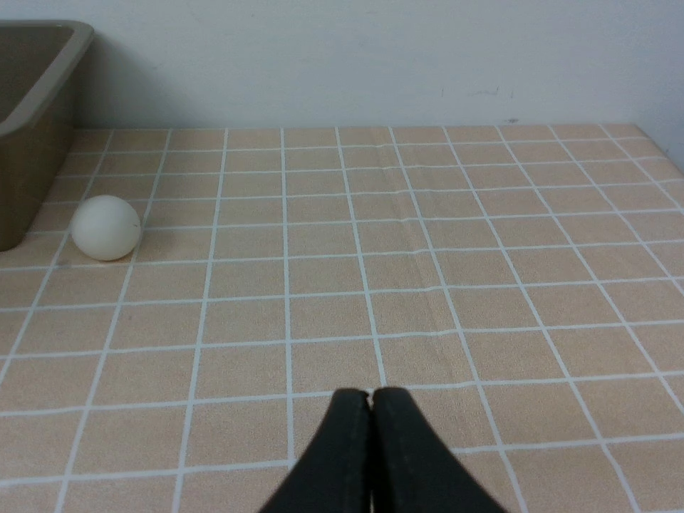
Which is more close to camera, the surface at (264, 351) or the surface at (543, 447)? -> the surface at (543, 447)
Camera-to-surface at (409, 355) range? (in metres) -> 0.344 m
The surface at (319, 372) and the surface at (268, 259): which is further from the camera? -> the surface at (268, 259)
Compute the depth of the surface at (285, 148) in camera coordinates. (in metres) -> 0.541 m
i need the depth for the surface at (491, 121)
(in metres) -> 0.573 m
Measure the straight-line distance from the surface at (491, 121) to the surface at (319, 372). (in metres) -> 0.332 m
